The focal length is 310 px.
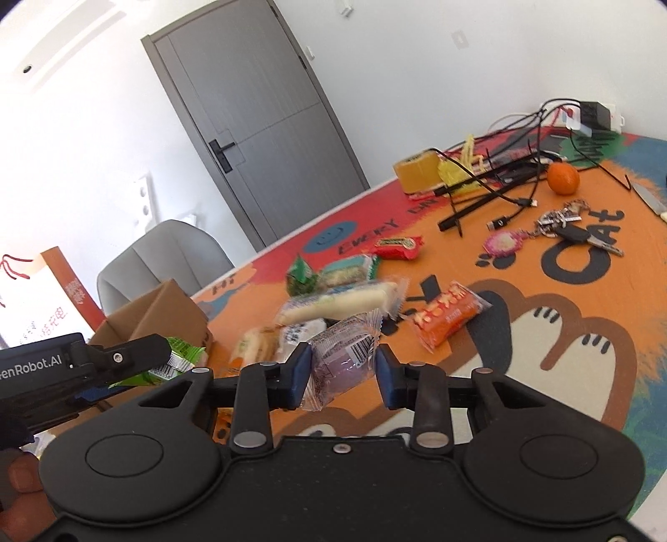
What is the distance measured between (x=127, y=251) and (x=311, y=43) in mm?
1476

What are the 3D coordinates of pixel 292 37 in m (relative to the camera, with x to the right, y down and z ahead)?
(-0.320, -1.531, 1.554)

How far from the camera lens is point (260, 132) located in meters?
1.749

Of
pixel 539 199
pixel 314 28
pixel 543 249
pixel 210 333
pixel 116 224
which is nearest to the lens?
pixel 543 249

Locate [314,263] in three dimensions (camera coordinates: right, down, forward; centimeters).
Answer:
(-4.0, -1.7, 43.9)

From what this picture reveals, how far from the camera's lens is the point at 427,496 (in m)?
0.041

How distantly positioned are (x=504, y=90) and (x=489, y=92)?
5.9 cm

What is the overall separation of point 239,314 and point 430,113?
95.5 cm

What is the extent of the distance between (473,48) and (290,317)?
0.795 m

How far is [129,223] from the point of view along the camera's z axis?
165.6 cm

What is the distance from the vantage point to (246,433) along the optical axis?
0.192 ft

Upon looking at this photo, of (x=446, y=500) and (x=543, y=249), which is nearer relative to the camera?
(x=446, y=500)

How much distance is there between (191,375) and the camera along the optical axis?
3.33 inches

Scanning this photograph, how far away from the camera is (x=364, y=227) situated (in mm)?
469

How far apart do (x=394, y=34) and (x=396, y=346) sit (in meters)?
1.065

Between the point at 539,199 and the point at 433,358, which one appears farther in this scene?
the point at 539,199

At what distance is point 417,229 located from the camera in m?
0.384

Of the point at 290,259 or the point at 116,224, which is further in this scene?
the point at 116,224

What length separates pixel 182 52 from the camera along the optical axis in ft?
4.545

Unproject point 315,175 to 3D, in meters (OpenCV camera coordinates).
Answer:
(-0.175, -0.651, 1.953)

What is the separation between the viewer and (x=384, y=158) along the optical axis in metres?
1.564

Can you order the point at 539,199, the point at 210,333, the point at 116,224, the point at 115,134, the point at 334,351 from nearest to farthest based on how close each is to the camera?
the point at 334,351 < the point at 539,199 < the point at 210,333 < the point at 115,134 < the point at 116,224

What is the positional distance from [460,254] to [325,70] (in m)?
1.711
